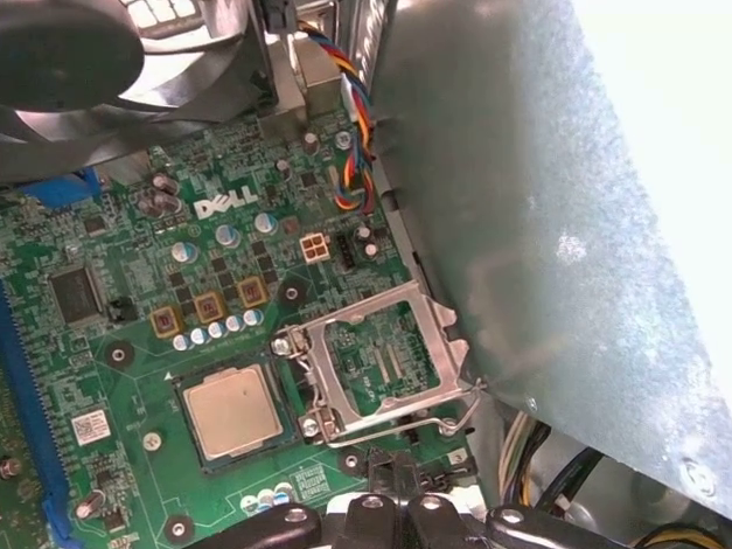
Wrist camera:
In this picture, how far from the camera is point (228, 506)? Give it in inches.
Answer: 7.5
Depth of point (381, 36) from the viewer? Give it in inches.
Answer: 6.0
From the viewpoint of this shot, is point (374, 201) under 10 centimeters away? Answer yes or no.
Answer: no
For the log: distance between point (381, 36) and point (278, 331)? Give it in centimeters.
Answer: 11.8
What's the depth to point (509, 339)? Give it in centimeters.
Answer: 13.5
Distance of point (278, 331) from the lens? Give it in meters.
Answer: 0.193
